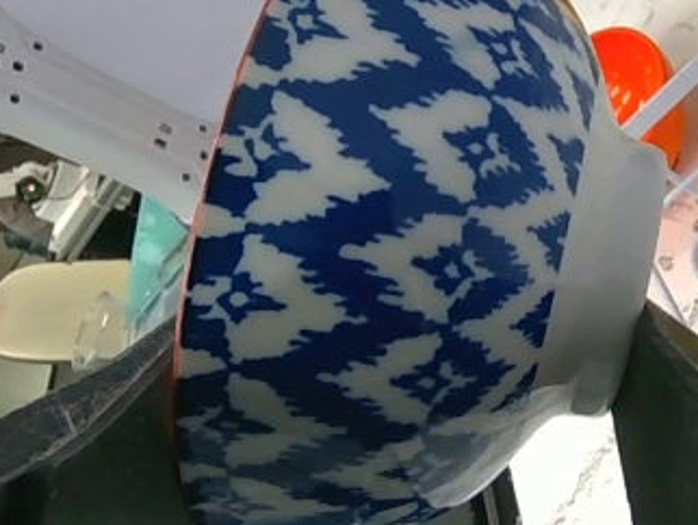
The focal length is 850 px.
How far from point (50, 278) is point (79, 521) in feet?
7.09

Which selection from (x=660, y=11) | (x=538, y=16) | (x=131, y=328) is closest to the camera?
(x=538, y=16)

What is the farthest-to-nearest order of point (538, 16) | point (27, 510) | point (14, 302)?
1. point (14, 302)
2. point (538, 16)
3. point (27, 510)

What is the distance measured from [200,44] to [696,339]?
82.7cm

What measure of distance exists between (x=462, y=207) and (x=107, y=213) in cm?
153.1

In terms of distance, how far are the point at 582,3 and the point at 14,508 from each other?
57.1 cm

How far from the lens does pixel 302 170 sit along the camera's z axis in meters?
0.10

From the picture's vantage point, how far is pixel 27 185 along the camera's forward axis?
5.109 feet

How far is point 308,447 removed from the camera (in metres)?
0.11

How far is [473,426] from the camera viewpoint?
0.11 meters

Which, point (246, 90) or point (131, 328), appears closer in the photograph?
point (246, 90)

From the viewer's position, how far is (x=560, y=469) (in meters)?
0.45

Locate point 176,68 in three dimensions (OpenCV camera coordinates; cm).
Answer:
(-18.0, -20.5, 89.9)

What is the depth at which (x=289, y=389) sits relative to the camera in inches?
4.10

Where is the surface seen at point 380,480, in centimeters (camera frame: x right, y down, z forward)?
(0.4, 2.9, 11.5)

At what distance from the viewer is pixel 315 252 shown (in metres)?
0.10

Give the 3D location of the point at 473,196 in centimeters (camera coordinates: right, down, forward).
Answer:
(1.6, -0.8, 10.4)

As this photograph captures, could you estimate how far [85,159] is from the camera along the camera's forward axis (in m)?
0.53

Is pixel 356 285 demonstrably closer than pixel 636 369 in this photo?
Yes

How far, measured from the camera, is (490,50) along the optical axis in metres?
0.11

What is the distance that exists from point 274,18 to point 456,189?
31 mm

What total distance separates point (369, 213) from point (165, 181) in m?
0.46

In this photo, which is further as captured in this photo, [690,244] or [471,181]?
[690,244]
